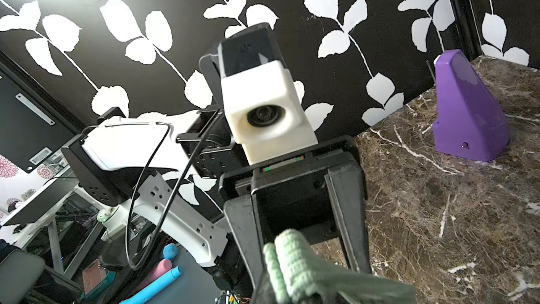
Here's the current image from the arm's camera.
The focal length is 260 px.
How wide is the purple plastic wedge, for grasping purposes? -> Approx. 4.2 inches
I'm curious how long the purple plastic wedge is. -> Approx. 6.3 inches
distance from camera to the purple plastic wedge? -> Approx. 18.3 inches
